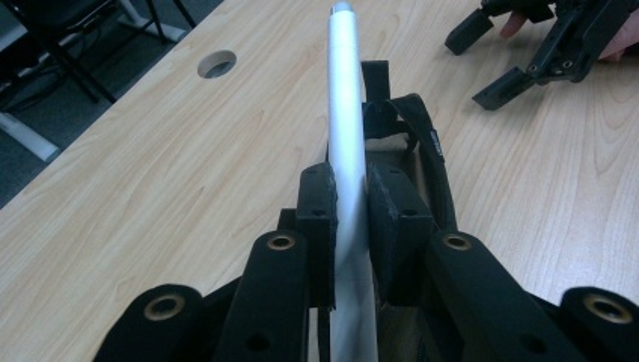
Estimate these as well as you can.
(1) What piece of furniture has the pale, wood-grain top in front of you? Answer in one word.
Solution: Table
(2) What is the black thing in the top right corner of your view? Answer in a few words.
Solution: Another black gripper
(3) Please report the distance between the lens and the spot at pixel (344,106).
Solution: 124 mm.
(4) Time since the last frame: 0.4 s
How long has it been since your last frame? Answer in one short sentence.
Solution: It has been 0.4 s since the last frame.
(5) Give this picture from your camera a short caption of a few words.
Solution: White rod between black gripper jaws
